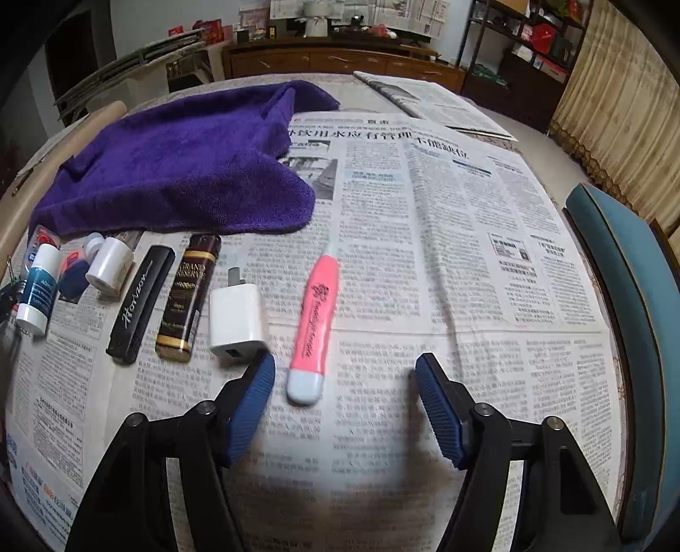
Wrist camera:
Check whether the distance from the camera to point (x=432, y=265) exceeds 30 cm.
No.
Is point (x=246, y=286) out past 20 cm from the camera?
No.
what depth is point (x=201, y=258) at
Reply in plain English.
Around 13.7 cm.
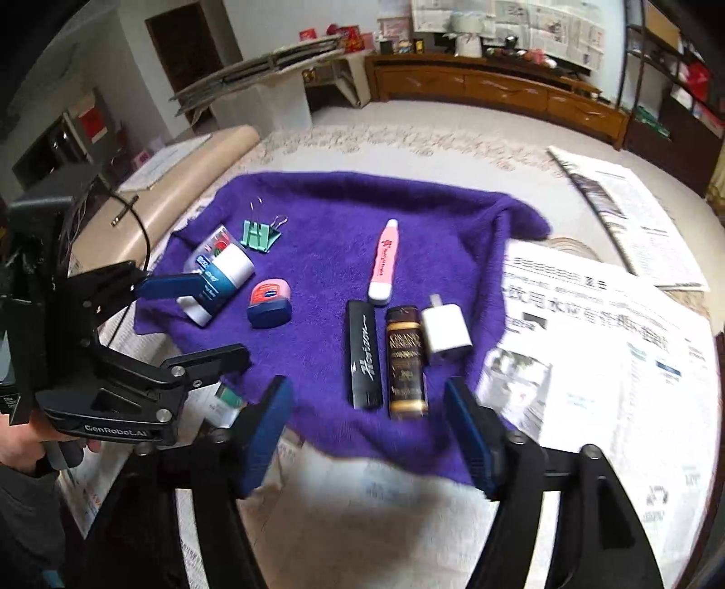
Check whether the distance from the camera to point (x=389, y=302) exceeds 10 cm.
Yes.
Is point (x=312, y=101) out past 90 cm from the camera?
Yes.
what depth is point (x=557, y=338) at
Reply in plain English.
Around 17.4 cm.
